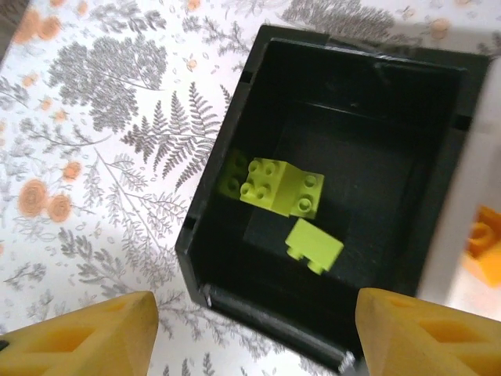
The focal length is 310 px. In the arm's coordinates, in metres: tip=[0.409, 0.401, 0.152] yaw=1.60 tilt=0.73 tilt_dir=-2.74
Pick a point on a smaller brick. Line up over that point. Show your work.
Smaller brick: at (315, 244)
Going straight down, the gripper lands at: (312, 277)
Offset right in the image ~ 0.007 m
Offset up in the image ~ 0.022 m
Image right, in the arm's axes = (cos(yaw), sin(yaw)) = (cos(1.60), sin(1.60)) = (-0.029, 1.000)
Image up, in the arm's axes = (-sin(yaw), cos(yaw)) = (-1.000, -0.029)
Move = offset right * image right + offset up * image up = 0.007 * (-0.029, 1.000) + 0.022 * (-1.000, -0.029) = (-0.022, 0.006) m
Goal = tip + move = (0.409, 0.401) + (-0.022, 0.006) = (0.387, 0.407) m
Distance to move = sqrt((-0.022)**2 + 0.006**2) = 0.023 m
Lined up before the move (within 0.02 m)? 0.023 >= 0.02, so no
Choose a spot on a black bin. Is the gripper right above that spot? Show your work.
Black bin: at (206, 235)
Going straight down, the gripper lands at: (312, 277)
Offset right in the image ~ -0.053 m
Offset up in the image ~ 0.028 m
Image right, in the arm's axes = (cos(yaw), sin(yaw)) = (cos(1.60), sin(1.60)) = (-0.029, 1.000)
Image up, in the arm's axes = (-sin(yaw), cos(yaw)) = (-1.000, -0.029)
Move = offset right * image right + offset up * image up = -0.053 * (-0.029, 1.000) + 0.028 * (-1.000, -0.029) = (-0.026, -0.054) m
Goal = tip + move = (0.409, 0.401) + (-0.026, -0.054) = (0.383, 0.347) m
Distance to move = sqrt((-0.026)**2 + (-0.054)**2) = 0.060 m
Lined up (within 0.02 m)? 0.060 >= 0.02, so no
